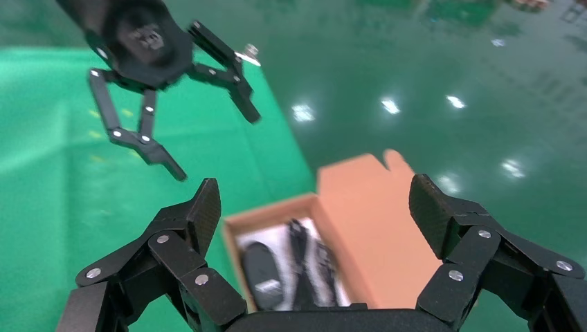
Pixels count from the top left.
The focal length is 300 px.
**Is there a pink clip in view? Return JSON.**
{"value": false}

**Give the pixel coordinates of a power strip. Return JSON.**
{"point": null}

